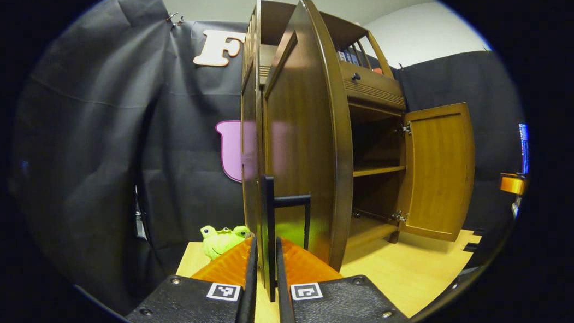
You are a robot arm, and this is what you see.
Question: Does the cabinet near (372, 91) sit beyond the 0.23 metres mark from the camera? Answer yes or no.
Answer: yes

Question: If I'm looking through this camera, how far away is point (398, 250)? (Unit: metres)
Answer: 0.504 metres

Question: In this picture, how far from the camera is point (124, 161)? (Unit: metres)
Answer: 0.314 metres

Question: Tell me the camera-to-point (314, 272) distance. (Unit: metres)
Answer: 0.082 metres

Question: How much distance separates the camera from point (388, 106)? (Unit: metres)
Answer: 0.488 metres

